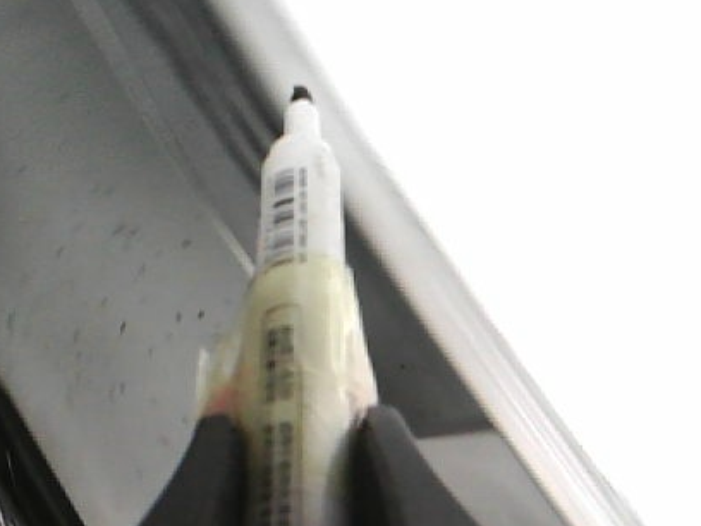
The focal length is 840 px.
1. How much distance lies between point (157,188) and point (530,244), point to point?
A) 93 cm
B) 135 cm
A) 93 cm
2. How far is point (203,306) from point (30,308)?
A) 22 cm
B) 93 cm
C) 46 cm
A) 22 cm
3. Tell me how far into the scene point (157,188) sits, measured from the camera.
A) 114 cm
B) 71 cm
A) 114 cm
4. what is distance of point (660,409) to the camera
A) 26 cm
B) 6 cm
C) 13 cm
A) 26 cm
5. Which of point (203,306) or point (530,244) is the shorter distance from the camera?
A) point (530,244)
B) point (203,306)
A) point (530,244)
